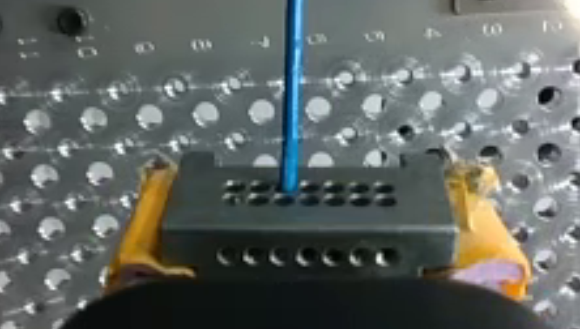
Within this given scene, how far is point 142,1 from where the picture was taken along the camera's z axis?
272 mm

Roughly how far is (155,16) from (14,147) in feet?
0.233

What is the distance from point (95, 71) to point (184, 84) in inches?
1.24

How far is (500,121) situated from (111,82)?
138 mm

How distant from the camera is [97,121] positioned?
285mm

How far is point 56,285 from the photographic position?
0.985 feet

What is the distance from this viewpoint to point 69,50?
0.278 metres

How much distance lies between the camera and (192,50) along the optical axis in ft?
0.905

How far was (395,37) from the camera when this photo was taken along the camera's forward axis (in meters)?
0.271

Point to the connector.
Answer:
(304,197)

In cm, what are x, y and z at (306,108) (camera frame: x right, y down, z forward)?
(0.6, -2.0, 27.9)

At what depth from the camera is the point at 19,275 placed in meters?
0.299

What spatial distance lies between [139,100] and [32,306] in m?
0.092

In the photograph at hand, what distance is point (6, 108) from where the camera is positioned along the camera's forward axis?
0.284m

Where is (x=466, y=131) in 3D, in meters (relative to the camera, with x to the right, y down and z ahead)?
(0.063, -0.012, 0.279)
